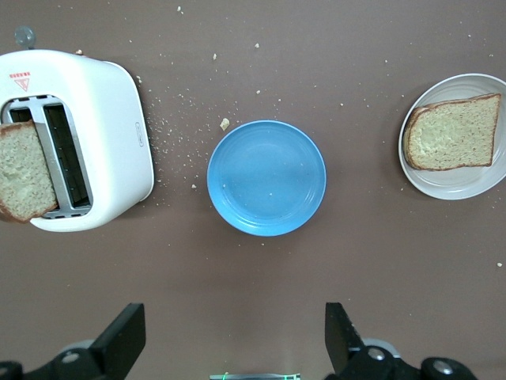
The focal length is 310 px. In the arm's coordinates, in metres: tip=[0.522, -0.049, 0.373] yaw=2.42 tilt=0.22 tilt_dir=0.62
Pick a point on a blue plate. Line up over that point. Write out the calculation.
Blue plate: at (266, 173)
Spot straight below the gripper: (260, 164)
Offset right in the image ~ 0.010 m
Offset up in the image ~ -0.016 m
Image right, in the arm's axes = (cos(yaw), sin(yaw)) = (cos(2.42), sin(2.42)) = (-0.751, 0.661)
Image up, in the arm's axes = (-sin(yaw), cos(yaw)) = (-0.661, -0.751)
Move = offset right * image right + offset up * image up = 0.010 * (-0.751, 0.661) + (-0.016) * (-0.661, -0.751) = (0.003, 0.019) m
Goal = tip + move = (0.522, -0.049) + (0.003, 0.019) = (0.525, -0.030) m
Distance to move = sqrt(0.003**2 + 0.019**2) = 0.019 m
Already lined up (within 0.02 m)? 0.019 < 0.02, so yes
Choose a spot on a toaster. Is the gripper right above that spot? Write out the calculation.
Toaster: at (81, 102)
Spot straight below the gripper: (260, 164)
Offset right in the image ~ -0.201 m
Offset up in the image ~ 0.109 m
Image right, in the arm's axes = (cos(yaw), sin(yaw)) = (cos(2.42), sin(2.42)) = (-0.751, 0.661)
Image up, in the arm's axes = (-sin(yaw), cos(yaw)) = (-0.661, -0.751)
Move = offset right * image right + offset up * image up = -0.201 * (-0.751, 0.661) + 0.109 * (-0.661, -0.751) = (0.079, -0.215) m
Goal = tip + move = (0.522, -0.049) + (0.079, -0.215) = (0.601, -0.264) m
Distance to move = sqrt(0.079**2 + (-0.215)**2) = 0.229 m
Lined up (within 0.02 m)? 0.229 >= 0.02, so no
